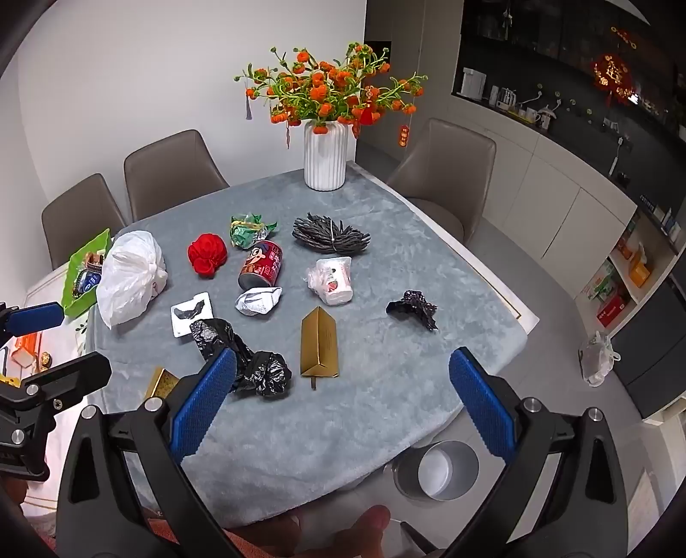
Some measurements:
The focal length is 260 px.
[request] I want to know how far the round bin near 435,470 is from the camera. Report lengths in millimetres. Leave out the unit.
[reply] 772
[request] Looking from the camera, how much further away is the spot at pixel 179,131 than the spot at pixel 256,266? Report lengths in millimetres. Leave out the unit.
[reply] 456
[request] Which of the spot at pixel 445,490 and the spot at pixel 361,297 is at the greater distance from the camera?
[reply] spot at pixel 445,490
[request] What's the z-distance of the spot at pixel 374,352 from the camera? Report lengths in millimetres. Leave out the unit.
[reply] 404
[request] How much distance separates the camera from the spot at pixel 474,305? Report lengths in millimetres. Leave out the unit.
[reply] 472
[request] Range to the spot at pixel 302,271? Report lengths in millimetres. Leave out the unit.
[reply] 512
